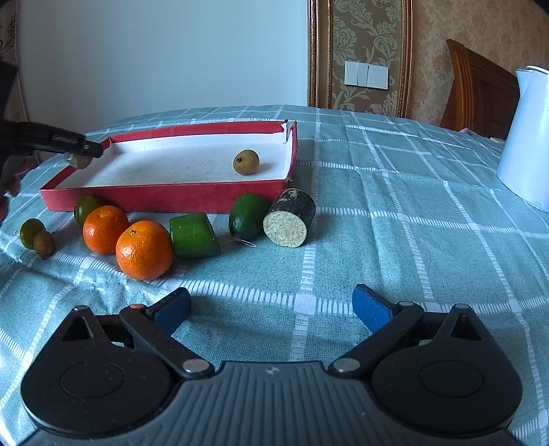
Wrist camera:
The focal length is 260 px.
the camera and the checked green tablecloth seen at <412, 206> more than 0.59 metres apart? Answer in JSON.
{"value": false}
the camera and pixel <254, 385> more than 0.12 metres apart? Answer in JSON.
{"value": false}
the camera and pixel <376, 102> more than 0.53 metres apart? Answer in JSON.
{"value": true}
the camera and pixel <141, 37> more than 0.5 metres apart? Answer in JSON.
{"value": true}
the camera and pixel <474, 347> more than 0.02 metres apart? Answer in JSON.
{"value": true}
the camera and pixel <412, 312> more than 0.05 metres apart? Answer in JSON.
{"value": true}
